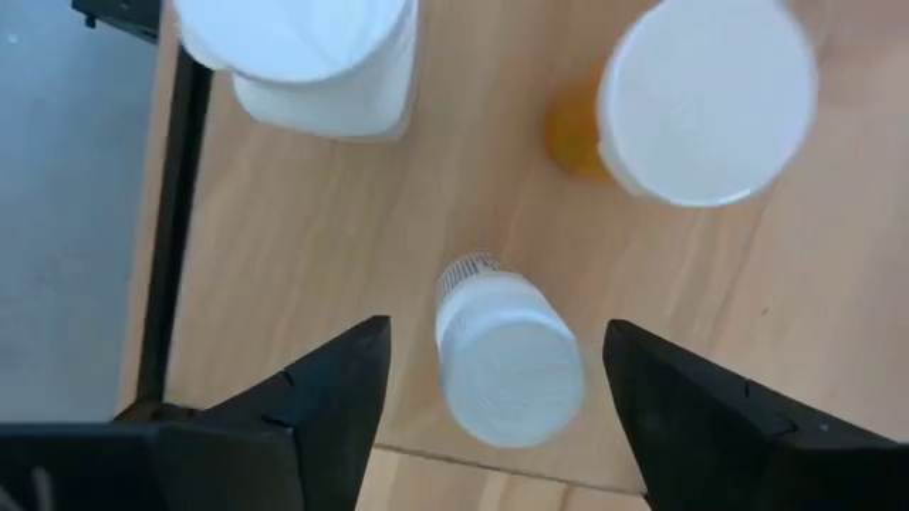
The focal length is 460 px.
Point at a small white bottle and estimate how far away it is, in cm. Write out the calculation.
Pixel: (507, 365)
Endpoints: (438, 358), (577, 342)
Apparent size = √((577 − 438)² + (358 − 342)²) = 140 px
Physical size ≈ 3.3 cm
Depth = focal length × physical size / apparent size = 460 × 3.3 / 140 = 10.8 cm
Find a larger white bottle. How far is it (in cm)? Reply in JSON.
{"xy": [307, 64], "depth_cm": 8.2}
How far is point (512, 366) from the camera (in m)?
0.108
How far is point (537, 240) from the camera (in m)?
0.170
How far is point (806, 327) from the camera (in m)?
0.233
